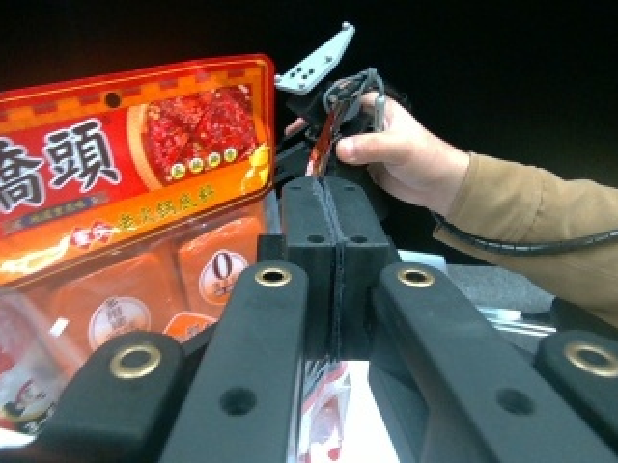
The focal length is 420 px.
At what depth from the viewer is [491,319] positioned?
1.36 m

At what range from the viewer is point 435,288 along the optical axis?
0.08 m

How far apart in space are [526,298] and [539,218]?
1244mm

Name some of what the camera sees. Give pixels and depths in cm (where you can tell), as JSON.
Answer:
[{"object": "large orange-red sauce packet", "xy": [95, 191], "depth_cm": 20.7}, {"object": "red packet", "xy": [325, 406]}]

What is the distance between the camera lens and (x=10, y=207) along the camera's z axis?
0.18 metres

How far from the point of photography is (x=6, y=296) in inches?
7.55

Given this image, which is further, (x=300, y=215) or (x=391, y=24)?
(x=391, y=24)

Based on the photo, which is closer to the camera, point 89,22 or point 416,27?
point 416,27

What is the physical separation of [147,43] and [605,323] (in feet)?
3.51

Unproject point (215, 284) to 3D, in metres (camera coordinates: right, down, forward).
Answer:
(-0.059, 0.033, 0.260)

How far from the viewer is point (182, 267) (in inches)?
9.60

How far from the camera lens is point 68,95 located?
0.614 feet

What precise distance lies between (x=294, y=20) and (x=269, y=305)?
96.1 cm

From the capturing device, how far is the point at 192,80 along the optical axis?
0.727ft

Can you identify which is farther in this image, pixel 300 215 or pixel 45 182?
pixel 45 182

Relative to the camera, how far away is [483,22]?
2.711 ft

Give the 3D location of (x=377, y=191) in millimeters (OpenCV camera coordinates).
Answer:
(66, -38, 410)
